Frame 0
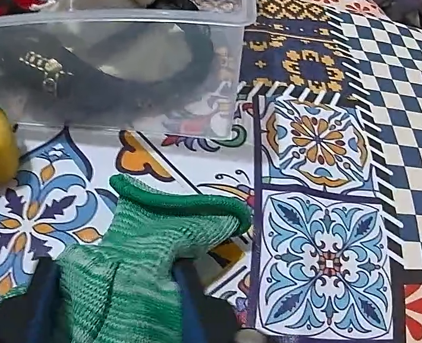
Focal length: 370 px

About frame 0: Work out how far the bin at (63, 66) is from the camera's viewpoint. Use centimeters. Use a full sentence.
The image puts the bin at (63, 66) at a depth of 15.4 centimetres.
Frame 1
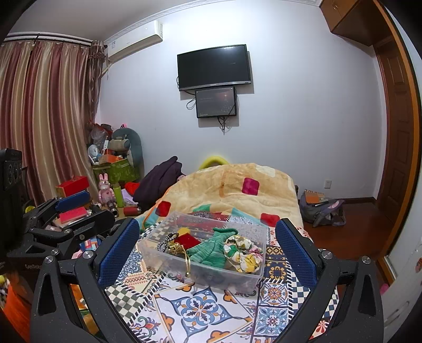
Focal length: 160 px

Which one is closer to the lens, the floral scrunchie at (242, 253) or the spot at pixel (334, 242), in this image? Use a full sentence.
Out of the floral scrunchie at (242, 253) and the spot at pixel (334, 242), closest to the camera is the floral scrunchie at (242, 253).
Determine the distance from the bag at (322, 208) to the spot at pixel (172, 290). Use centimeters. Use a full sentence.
The vector from the bag at (322, 208) to the spot at pixel (172, 290) has a length of 139.8 centimetres.
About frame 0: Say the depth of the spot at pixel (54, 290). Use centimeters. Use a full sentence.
Relative to the camera, the spot at pixel (54, 290) sits at a depth of 9.5 centimetres.
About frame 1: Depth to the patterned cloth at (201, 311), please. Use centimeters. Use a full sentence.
Along the camera's viewing axis, the patterned cloth at (201, 311) is 22.5 centimetres out.
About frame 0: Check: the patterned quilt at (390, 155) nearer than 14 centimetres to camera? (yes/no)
no
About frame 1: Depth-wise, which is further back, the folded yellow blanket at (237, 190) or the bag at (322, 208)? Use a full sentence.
Of the folded yellow blanket at (237, 190) and the bag at (322, 208), the one sitting further away is the bag.
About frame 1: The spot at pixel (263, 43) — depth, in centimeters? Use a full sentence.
From the lens, the spot at pixel (263, 43) is about 117.9 centimetres away.
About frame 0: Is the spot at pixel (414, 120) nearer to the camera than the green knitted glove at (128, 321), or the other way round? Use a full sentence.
Comparing how far the green knitted glove at (128, 321) and the spot at pixel (414, 120) are from the camera, the nearer is the green knitted glove at (128, 321).
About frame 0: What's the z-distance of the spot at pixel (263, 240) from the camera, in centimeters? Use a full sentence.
The range from the camera to the spot at pixel (263, 240) is 15.7 centimetres.
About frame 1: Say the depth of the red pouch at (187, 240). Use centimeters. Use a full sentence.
The z-distance from the camera to the red pouch at (187, 240) is 36.5 centimetres.
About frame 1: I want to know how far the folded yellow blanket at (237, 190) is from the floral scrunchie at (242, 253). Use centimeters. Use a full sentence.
Measured point to point, the folded yellow blanket at (237, 190) and the floral scrunchie at (242, 253) are 55.7 centimetres apart.
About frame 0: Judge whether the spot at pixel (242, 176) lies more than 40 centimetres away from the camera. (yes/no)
no
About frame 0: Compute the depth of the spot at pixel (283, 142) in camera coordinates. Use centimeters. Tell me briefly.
The spot at pixel (283, 142) sits 18.9 centimetres from the camera.
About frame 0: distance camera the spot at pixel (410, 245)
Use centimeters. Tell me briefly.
The depth of the spot at pixel (410, 245) is 16.0 centimetres.
